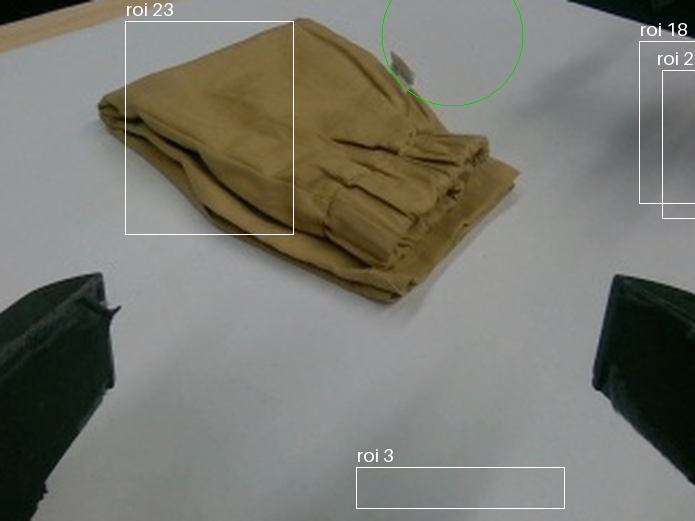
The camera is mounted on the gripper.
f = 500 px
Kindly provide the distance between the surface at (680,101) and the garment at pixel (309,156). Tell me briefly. About 33.0 centimetres.
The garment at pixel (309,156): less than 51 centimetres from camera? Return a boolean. True
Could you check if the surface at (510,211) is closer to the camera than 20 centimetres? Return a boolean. False
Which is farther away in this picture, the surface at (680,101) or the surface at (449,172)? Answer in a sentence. The more distant is the surface at (680,101).
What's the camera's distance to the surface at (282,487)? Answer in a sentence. I'd say 17.9 centimetres.
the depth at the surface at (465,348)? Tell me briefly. About 23.1 centimetres.
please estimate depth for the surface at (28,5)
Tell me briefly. Roughly 170.4 centimetres.
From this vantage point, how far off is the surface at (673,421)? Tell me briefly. Somewhere near 7.8 centimetres.
